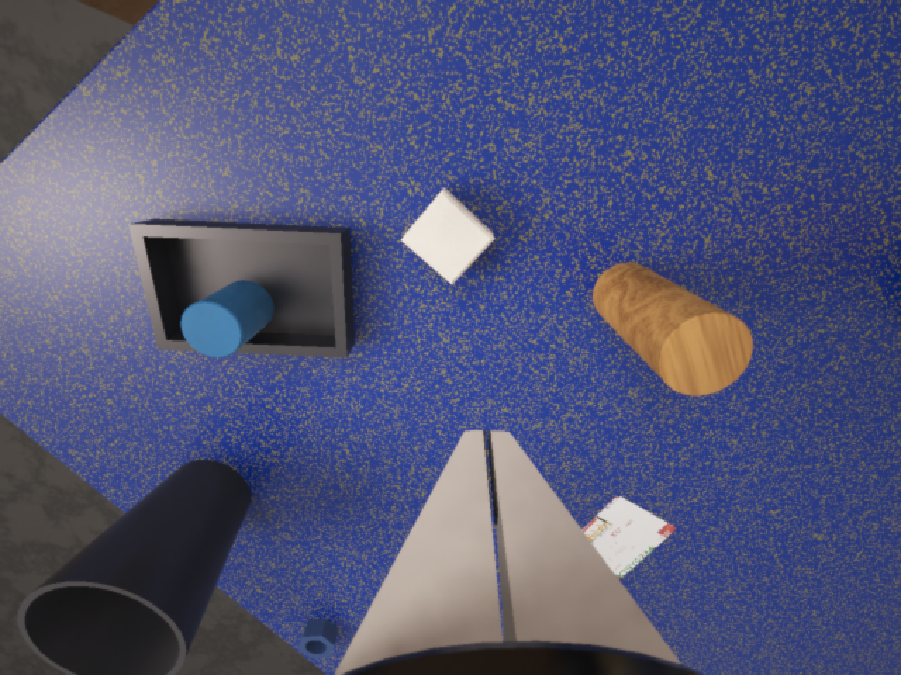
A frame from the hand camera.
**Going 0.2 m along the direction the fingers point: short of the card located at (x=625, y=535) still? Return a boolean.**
false

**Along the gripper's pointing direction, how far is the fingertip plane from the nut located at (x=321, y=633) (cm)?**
7.2 cm

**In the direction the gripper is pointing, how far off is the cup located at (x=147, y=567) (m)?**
0.020 m

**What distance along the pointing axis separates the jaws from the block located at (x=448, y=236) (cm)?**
9.5 cm

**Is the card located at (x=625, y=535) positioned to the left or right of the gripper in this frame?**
right

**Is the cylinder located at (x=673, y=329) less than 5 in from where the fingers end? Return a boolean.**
true

